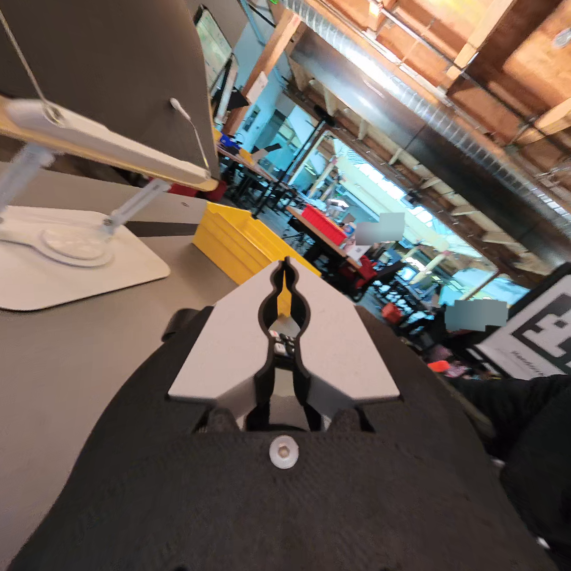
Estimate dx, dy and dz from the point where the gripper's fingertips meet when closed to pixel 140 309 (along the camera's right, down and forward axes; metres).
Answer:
(-0.194, 0.047, 0.168)

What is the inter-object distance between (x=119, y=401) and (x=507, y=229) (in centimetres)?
521.9

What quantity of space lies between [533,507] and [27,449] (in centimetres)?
52.0

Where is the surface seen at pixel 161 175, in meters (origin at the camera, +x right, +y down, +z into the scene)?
(-0.153, -0.135, 0.295)

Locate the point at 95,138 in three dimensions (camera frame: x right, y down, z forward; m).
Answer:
(-0.158, -0.123, 0.200)

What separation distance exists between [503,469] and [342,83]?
16.176 ft

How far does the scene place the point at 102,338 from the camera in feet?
0.849

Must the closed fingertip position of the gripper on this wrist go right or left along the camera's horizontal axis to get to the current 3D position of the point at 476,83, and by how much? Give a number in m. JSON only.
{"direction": "right", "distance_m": 2.076}

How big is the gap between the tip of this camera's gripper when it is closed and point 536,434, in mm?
470

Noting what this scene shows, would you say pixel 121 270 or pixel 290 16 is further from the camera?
pixel 290 16

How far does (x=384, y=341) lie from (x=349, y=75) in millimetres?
5021

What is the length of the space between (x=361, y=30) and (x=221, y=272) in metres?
4.818

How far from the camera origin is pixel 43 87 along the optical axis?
0.180 meters

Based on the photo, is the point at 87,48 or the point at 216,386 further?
the point at 87,48

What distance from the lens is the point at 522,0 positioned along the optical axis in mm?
2234

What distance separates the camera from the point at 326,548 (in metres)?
0.038

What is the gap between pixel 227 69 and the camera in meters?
1.219

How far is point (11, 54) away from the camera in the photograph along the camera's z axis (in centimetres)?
16.4

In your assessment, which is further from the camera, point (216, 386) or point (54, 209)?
point (54, 209)

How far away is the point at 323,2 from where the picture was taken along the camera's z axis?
3.284m

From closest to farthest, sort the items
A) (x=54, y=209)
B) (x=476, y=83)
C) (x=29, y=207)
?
1. (x=29, y=207)
2. (x=54, y=209)
3. (x=476, y=83)

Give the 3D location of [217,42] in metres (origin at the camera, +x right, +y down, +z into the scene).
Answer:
(-0.299, -1.076, 1.060)

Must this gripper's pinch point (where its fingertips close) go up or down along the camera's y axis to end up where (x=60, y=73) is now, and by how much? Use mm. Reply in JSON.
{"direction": "up", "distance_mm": 154}

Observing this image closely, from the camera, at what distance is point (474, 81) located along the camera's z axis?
259.2 centimetres

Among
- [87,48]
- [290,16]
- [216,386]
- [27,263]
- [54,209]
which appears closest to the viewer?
[216,386]

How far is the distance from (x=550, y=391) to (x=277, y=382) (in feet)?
1.399

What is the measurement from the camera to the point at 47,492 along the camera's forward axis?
0.523 feet
